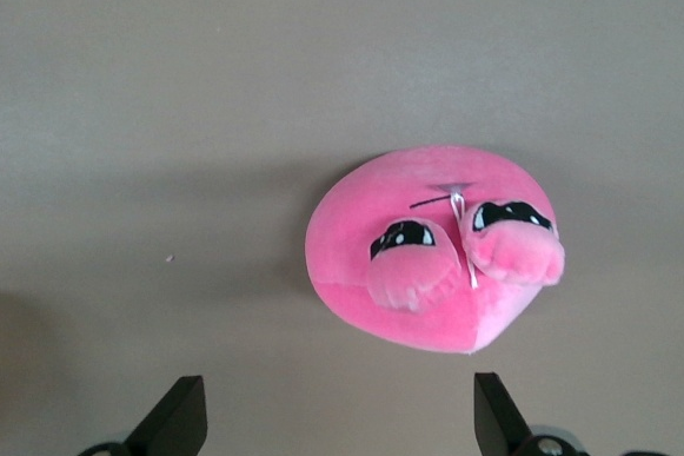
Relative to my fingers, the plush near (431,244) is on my right.
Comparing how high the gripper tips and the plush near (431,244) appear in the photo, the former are lower.
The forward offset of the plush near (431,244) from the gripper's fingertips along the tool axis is 0.074 metres.
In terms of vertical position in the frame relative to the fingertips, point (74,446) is further down.
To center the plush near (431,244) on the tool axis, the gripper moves 0.043 metres to the right and 0.037 metres up.
